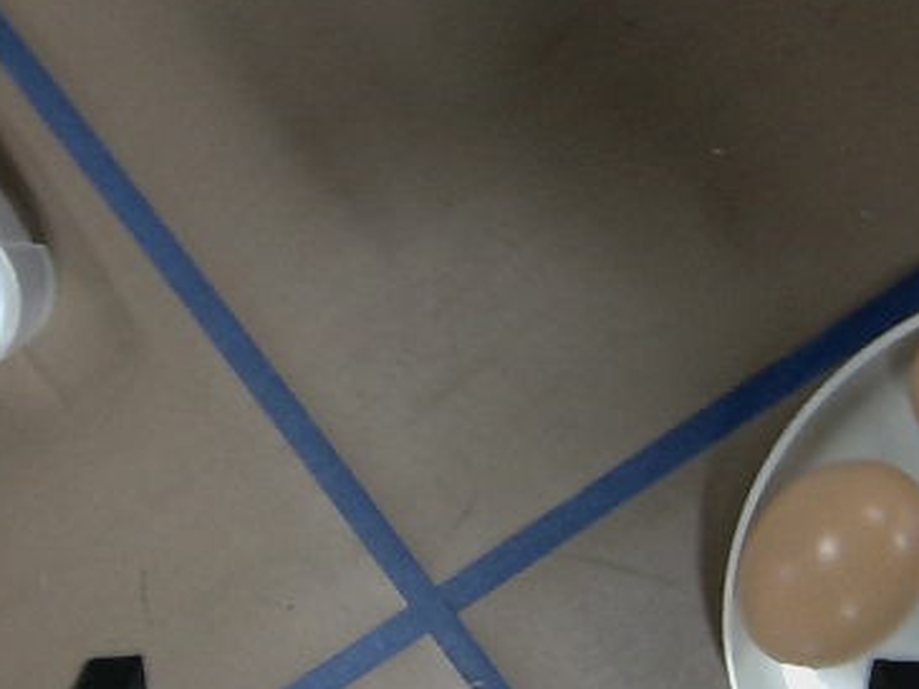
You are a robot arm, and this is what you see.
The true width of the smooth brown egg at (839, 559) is 5.7 centimeters.
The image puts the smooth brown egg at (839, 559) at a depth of 28.4 centimeters.
